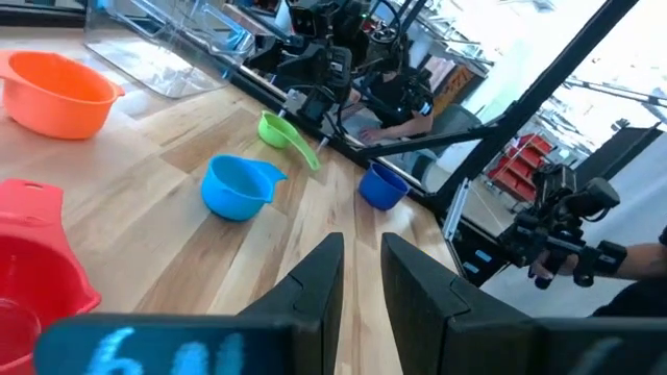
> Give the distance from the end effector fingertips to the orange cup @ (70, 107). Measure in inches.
The orange cup @ (70, 107) sits 12 inches from the gripper's fingertips.
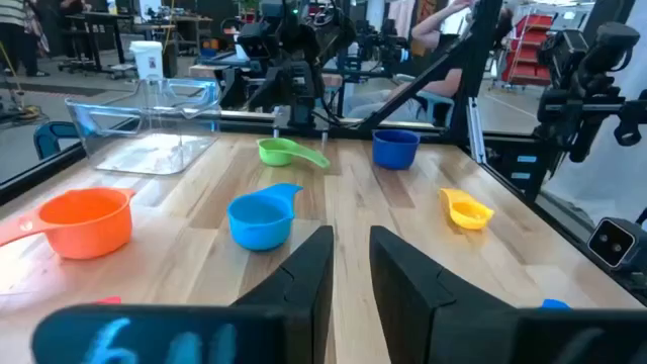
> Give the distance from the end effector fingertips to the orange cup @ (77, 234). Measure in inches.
The orange cup @ (77, 234) sits 13 inches from the gripper's fingertips.
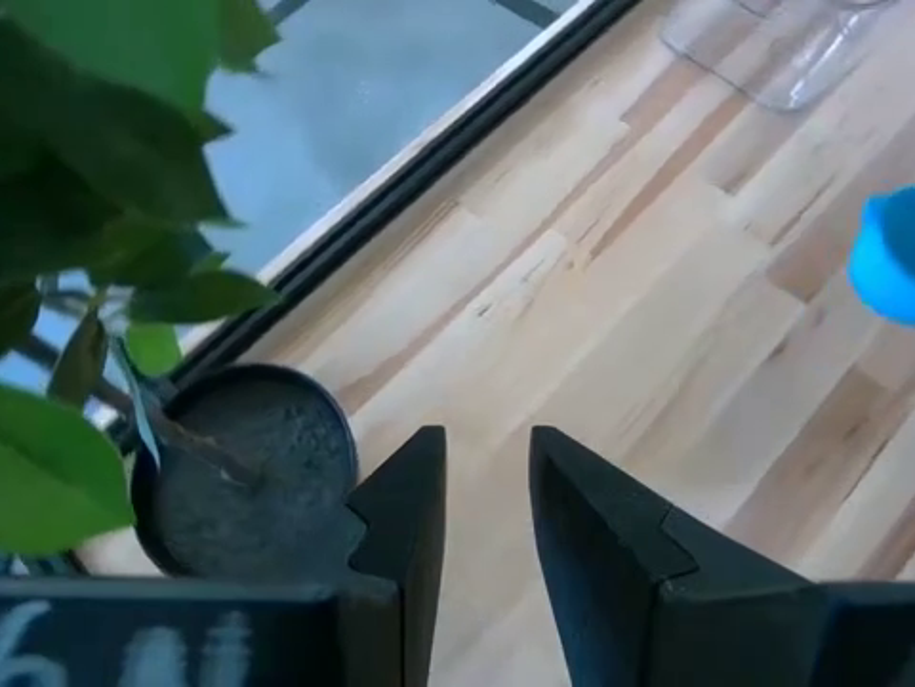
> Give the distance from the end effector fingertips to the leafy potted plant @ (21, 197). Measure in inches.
The leafy potted plant @ (21, 197) sits 3 inches from the gripper's fingertips.
